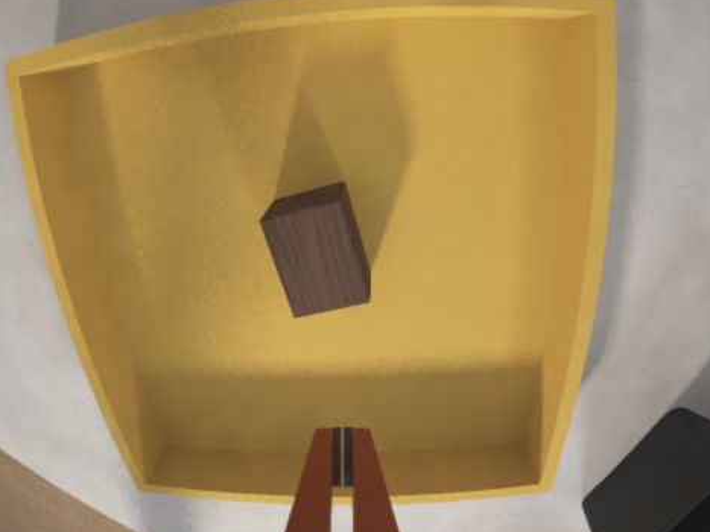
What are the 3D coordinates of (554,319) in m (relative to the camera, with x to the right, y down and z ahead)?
(0.087, 0.024, 0.197)

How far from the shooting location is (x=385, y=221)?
19.1cm

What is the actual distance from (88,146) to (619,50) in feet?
0.741

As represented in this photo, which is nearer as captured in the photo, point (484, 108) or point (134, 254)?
point (484, 108)

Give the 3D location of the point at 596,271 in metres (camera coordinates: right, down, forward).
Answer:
(0.089, 0.002, 0.162)

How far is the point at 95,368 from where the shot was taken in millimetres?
190

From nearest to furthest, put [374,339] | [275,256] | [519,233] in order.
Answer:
[275,256]
[519,233]
[374,339]

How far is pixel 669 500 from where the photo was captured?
0.199 meters

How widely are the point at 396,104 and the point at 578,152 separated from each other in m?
0.070

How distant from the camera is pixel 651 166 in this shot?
17.8 centimetres

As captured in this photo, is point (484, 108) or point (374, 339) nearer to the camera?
point (484, 108)

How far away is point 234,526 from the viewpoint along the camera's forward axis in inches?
11.16

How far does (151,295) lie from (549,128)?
18.8cm

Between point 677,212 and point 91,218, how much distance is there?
0.268 m

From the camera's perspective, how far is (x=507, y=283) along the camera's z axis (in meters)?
0.200

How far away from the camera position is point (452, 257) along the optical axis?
19.6cm

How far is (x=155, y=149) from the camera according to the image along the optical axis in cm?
18.1

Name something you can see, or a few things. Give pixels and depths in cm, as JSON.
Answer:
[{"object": "bin", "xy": [678, 482], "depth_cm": 19.9}, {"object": "tray", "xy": [435, 204], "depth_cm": 18.7}, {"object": "block", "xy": [318, 250], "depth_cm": 16.7}]
